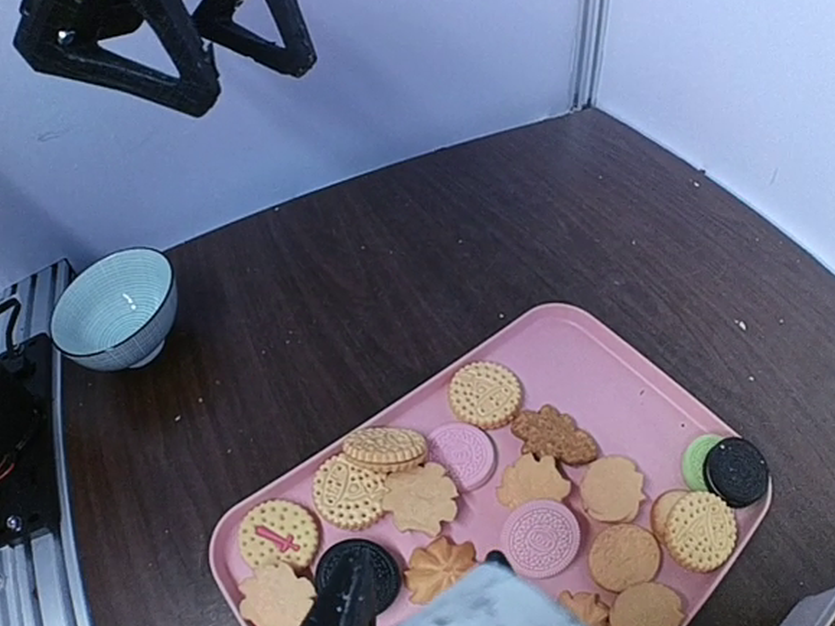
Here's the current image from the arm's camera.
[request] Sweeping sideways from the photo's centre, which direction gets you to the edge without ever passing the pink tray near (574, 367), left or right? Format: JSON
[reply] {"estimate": "left"}
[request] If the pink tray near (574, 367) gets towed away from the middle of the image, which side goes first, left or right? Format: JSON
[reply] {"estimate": "right"}
